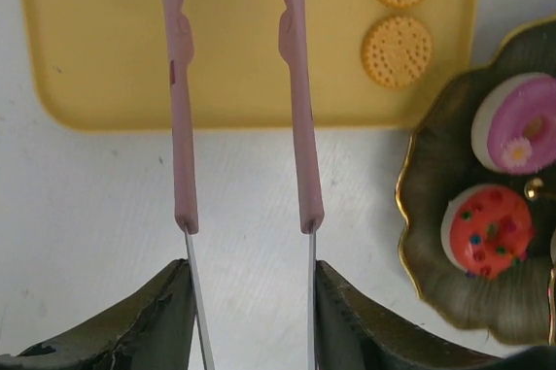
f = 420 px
1. Scanning the photo from its right edge to its left, does the centre come before or after the orange cookie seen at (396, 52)?
After.
2. Should the camera pan left to bring the orange cookie to the centre of the shot?
No.
